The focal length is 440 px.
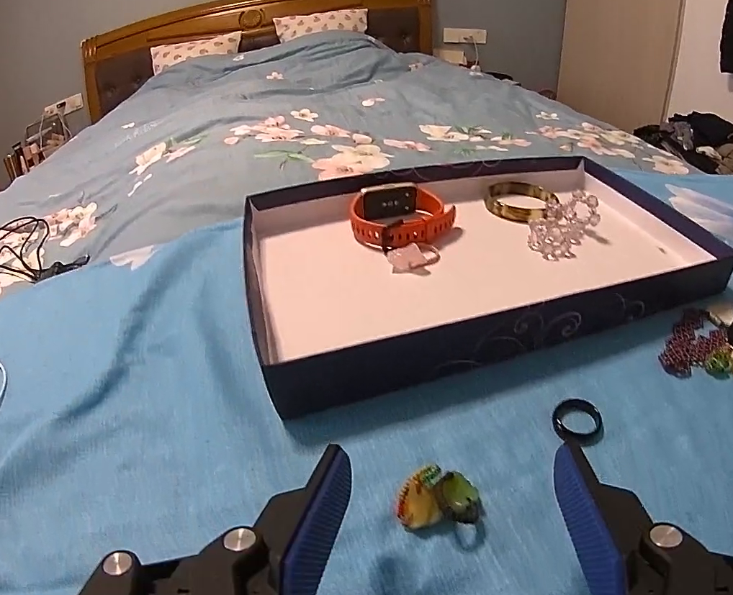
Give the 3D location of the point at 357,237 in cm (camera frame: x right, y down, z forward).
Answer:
(-0.7, -4.0, 30.0)

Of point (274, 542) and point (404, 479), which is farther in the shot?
point (404, 479)

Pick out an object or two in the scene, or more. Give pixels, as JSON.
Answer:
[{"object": "purple bead necklace", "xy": [692, 345]}, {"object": "green-yellow ring", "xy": [443, 500]}, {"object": "clear bead bracelet", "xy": [562, 226]}, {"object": "small pink ring", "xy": [415, 259]}, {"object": "black ring", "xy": [578, 419]}, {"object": "tortoiseshell bangle", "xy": [519, 199]}]

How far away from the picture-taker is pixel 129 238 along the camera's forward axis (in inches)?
19.18

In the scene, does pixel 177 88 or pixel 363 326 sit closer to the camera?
pixel 363 326

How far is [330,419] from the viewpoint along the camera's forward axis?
0.18 meters

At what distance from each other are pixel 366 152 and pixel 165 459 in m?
0.55

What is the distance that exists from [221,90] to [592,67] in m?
1.96

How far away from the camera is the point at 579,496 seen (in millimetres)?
83

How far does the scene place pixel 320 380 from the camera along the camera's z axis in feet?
0.58

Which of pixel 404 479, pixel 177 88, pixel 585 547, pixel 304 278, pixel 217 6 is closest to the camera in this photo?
pixel 585 547

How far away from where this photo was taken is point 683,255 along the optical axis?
0.881 feet

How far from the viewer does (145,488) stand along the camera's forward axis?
0.16 m

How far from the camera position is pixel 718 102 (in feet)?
4.23

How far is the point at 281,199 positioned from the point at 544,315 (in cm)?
21.0

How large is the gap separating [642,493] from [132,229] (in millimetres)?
569

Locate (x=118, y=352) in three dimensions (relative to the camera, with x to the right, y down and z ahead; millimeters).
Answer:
(-141, 27, 220)

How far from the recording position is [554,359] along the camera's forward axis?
200mm
